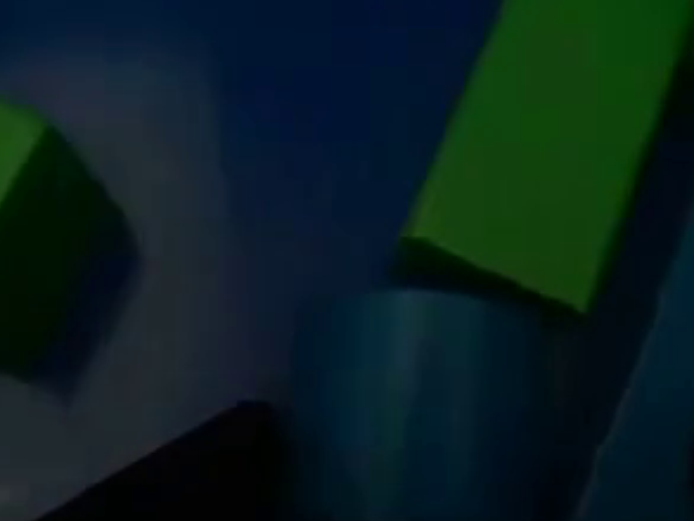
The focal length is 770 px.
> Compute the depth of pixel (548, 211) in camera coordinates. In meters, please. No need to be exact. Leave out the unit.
0.11
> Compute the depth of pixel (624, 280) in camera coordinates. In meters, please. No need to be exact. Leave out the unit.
0.11
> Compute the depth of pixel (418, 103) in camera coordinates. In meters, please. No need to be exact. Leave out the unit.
0.13
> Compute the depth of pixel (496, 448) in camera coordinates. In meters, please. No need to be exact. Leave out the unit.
0.09
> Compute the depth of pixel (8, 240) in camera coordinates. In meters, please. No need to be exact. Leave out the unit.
0.09
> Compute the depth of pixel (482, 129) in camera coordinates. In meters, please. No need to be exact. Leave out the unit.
0.11
